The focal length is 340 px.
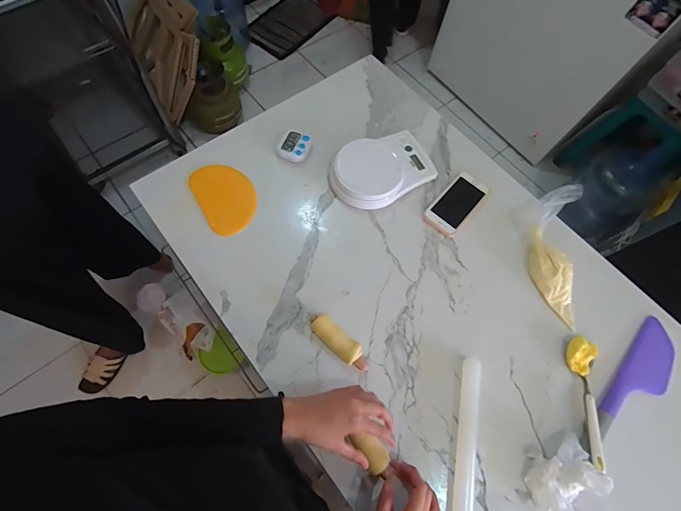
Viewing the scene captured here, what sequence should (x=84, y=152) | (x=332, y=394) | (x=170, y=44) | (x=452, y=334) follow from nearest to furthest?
(x=332, y=394) → (x=452, y=334) → (x=170, y=44) → (x=84, y=152)

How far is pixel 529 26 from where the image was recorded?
1.384 meters

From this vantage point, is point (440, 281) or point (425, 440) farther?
point (440, 281)

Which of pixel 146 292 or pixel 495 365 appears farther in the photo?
pixel 146 292

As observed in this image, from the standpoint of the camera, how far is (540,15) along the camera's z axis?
132.9 cm

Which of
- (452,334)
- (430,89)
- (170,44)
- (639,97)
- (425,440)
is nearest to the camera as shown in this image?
(425,440)

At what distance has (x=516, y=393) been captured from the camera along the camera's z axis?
525 mm

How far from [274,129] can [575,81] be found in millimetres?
1398

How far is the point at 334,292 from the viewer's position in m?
0.573

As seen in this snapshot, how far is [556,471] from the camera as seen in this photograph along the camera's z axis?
0.450 metres

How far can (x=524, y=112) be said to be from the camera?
1635 millimetres

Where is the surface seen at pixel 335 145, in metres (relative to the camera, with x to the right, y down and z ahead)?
(-0.009, -0.217, 0.668)

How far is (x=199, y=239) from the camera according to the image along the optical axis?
0.624m

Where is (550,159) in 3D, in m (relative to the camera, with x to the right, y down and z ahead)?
(1.067, -0.487, 1.717)

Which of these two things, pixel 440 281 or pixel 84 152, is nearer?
pixel 440 281

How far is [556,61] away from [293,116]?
1.327m

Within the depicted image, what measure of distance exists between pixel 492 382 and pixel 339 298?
10.76 inches

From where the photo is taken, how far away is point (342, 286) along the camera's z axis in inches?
22.72

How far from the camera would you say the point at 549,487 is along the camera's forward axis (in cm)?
45.5

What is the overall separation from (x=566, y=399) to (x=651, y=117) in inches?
58.27

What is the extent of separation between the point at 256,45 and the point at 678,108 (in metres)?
2.021

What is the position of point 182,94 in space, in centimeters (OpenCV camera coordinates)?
(-68.6, -70.1, 147.2)

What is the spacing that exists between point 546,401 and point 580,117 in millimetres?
1434
